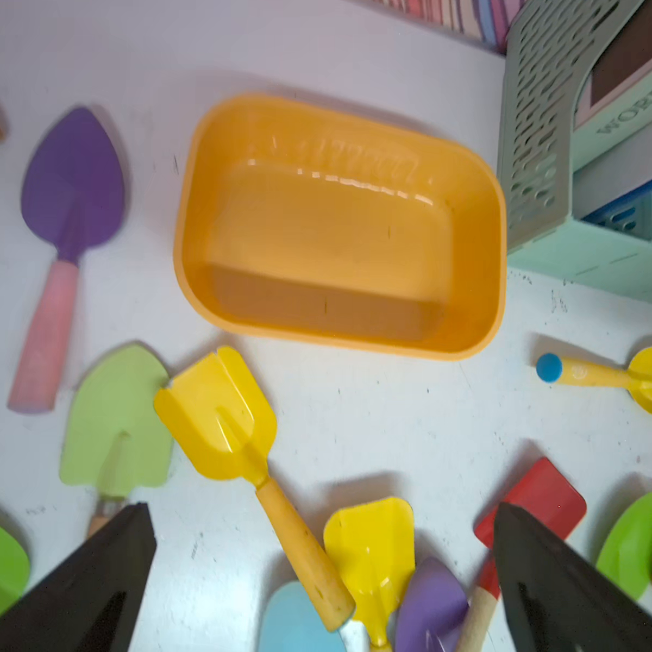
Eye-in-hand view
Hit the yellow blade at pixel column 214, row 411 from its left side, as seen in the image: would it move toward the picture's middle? yes
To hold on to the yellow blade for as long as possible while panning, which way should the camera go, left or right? left
